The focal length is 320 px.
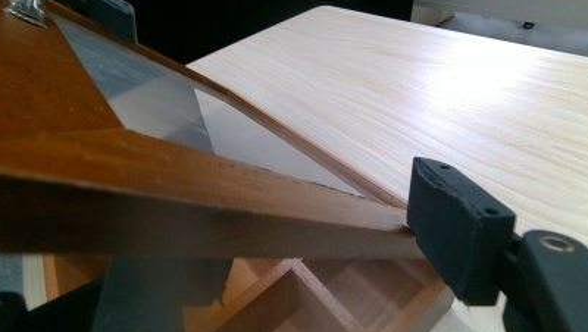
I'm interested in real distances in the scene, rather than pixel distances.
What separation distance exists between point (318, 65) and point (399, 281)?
0.347 metres

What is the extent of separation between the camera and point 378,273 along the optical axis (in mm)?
224

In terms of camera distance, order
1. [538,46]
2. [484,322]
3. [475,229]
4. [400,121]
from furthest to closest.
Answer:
[538,46]
[400,121]
[484,322]
[475,229]

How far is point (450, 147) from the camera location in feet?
0.994

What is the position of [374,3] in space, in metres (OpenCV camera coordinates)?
(0.311, -0.631, 1.221)

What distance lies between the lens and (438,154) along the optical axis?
11.74 inches

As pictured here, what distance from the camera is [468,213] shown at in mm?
69

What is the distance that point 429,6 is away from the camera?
5.703 ft

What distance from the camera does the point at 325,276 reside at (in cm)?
22.7

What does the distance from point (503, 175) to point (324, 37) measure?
1.262 ft

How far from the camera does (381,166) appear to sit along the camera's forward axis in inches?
11.88

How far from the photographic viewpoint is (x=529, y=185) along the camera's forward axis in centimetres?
25.5

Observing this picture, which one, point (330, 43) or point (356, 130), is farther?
point (330, 43)

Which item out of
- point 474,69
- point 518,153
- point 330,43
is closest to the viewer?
point 518,153

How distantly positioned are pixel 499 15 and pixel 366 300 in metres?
1.831

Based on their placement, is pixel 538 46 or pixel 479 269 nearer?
pixel 479 269

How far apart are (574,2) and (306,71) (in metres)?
1.551

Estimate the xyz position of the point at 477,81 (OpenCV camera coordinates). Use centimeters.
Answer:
(21.7, -10.0, 37.3)

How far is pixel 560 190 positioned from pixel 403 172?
119 millimetres

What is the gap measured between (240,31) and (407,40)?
0.641 meters

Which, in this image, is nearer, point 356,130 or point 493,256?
point 493,256

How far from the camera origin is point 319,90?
1.390 ft

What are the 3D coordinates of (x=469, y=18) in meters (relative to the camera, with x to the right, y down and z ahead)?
(1.143, -0.961, 2.035)
